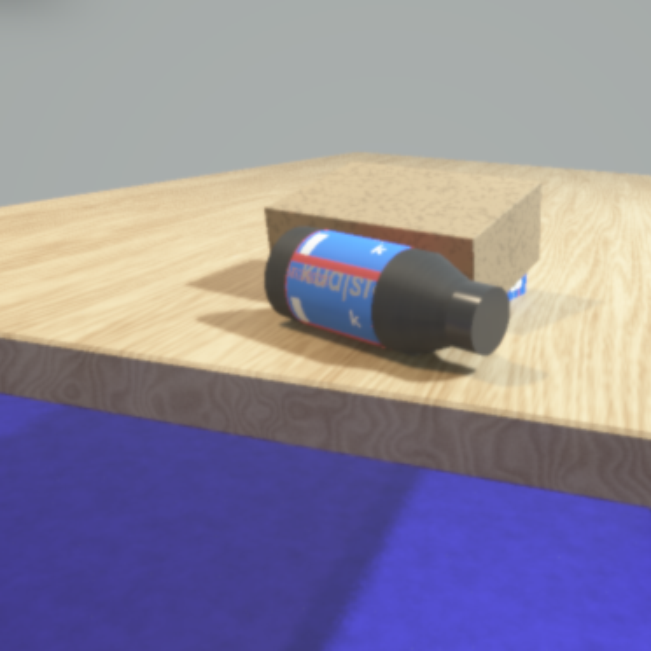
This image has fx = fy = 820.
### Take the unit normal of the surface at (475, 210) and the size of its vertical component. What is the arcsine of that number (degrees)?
76

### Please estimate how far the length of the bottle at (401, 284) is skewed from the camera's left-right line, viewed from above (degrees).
44

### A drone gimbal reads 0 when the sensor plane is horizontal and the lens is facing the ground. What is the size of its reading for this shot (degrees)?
74

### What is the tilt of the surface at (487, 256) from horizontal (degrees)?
90

